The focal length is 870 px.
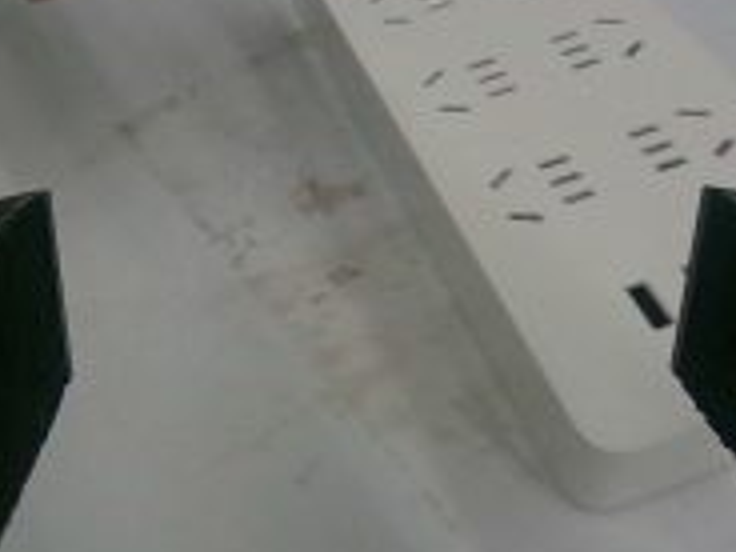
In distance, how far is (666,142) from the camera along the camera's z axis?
224 millimetres

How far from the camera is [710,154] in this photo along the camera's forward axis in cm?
22.0

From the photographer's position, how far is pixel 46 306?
0.350 feet

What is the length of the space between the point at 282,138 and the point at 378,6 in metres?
0.050

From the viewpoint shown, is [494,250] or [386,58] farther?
[386,58]

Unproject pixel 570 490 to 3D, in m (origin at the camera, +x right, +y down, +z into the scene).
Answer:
(0.045, 0.048, 0.198)

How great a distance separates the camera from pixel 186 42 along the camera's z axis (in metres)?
0.311

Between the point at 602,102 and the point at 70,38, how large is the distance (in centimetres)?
19.7

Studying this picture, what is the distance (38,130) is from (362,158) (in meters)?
0.113

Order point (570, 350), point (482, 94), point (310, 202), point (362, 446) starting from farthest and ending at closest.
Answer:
point (310, 202) → point (482, 94) → point (362, 446) → point (570, 350)

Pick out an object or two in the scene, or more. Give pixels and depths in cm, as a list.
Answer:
- power strip [546, 130]: 22.9 cm

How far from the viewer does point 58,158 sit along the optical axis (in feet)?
0.921

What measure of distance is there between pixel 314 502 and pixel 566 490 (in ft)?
0.189

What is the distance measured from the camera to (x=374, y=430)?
21.4 cm

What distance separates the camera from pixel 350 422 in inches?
8.47

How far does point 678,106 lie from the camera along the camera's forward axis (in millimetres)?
230

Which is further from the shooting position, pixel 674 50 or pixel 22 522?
pixel 674 50

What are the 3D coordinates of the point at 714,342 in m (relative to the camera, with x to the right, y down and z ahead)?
(0.043, 0.008, 0.111)
